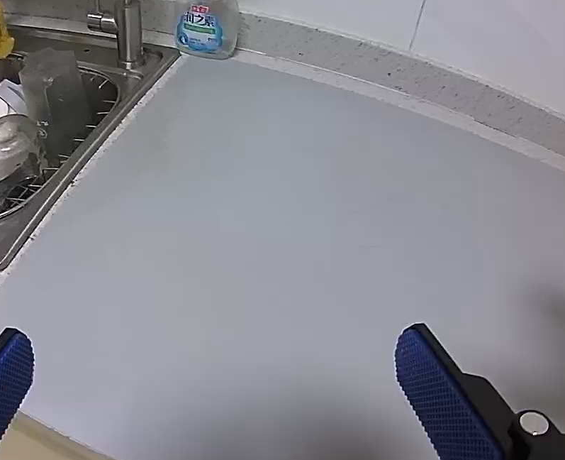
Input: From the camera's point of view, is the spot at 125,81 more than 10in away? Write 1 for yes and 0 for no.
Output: 1
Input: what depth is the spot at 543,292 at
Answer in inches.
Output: 16.1in
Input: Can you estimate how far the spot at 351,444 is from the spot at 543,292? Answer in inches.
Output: 10.8in
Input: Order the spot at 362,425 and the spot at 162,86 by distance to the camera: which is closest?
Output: the spot at 362,425
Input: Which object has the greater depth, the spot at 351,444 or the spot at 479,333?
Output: the spot at 479,333
